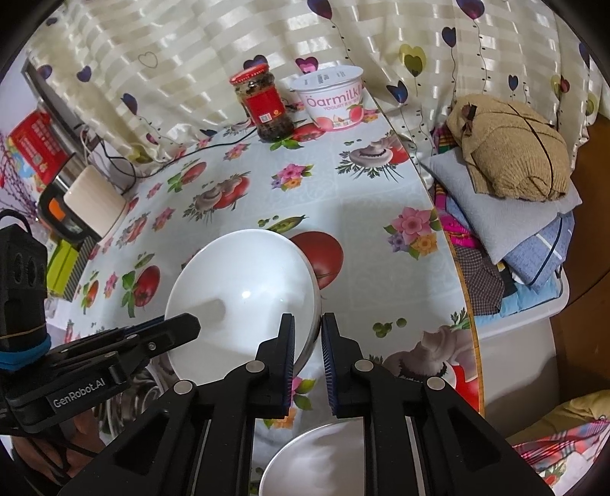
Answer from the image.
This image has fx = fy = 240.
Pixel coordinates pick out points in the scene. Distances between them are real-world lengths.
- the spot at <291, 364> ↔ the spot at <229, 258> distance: 0.102 m
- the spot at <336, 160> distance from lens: 0.282 m
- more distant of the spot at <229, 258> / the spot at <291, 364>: the spot at <229, 258>
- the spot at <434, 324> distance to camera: 0.149 m
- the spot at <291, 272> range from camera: 0.155 m
